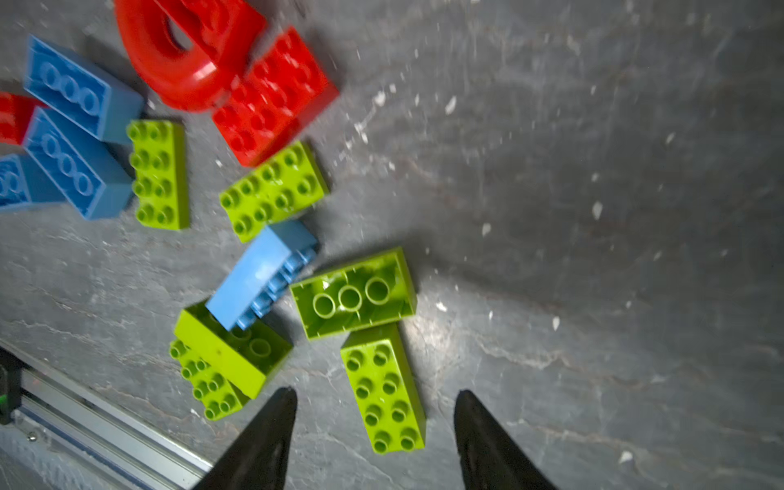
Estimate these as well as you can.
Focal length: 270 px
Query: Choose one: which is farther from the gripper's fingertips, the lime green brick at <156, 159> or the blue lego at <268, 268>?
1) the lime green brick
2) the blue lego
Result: 1
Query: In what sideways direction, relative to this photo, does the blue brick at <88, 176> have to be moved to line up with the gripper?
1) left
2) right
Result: 2
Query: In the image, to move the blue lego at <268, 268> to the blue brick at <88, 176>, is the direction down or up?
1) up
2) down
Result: 1
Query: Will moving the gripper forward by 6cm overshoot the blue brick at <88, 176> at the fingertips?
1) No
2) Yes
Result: 1
